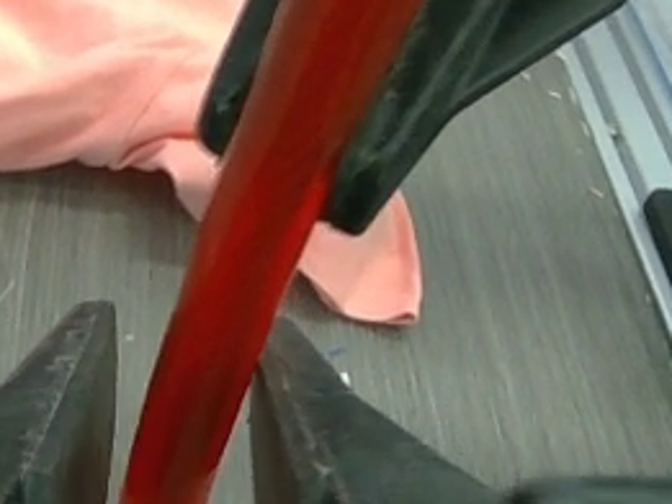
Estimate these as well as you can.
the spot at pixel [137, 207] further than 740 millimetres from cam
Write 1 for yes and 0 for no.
0
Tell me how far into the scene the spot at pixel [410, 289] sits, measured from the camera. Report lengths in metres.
It's roughly 0.442 metres from the lens.
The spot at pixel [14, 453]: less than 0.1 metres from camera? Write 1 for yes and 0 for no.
1
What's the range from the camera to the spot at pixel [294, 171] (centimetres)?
The spot at pixel [294, 171] sits about 10.4 centimetres away.
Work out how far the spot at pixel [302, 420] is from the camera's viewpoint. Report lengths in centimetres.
Its depth is about 10.1 centimetres.
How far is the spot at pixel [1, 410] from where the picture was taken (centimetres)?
Depth: 9.7 centimetres.
